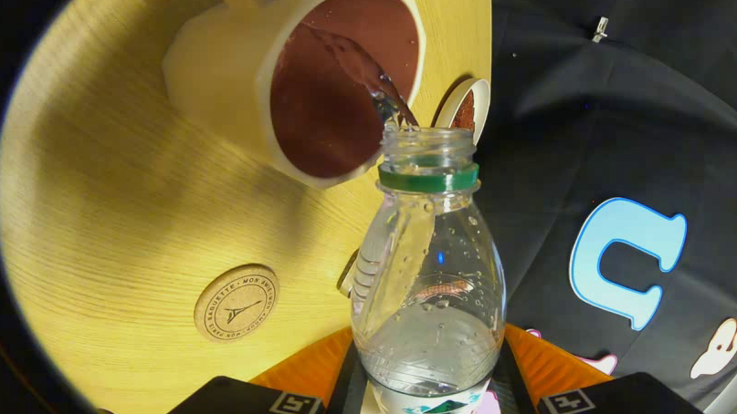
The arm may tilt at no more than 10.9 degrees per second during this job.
how much deeper in the frame is the spot at pixel <331, 276> than the spot at pixel <298, 254>
about 0.079 m
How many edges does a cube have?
A cube has 12 edges.
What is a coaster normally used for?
It goes under a drink to protect the surface below.
Which is more close to camera, the round cork coaster at <236, 303> or the spot at pixel <534, 192>?
the round cork coaster at <236, 303>
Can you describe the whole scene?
A gripper with orange and black fingers tips a clear bottle so that water runs into a pale mug with a reddish-brown inside. The mug is over a yellow wood-grain surface, where a round brown coaster with printed markings also lies. To the side is a dark cloth-like area with a light blue letter-like shape on it.
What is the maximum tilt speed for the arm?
The maximum tilt speed is 10.9 degrees per second.
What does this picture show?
A gripper holds a clear plastic bottle and pours water from it into a pale mug.
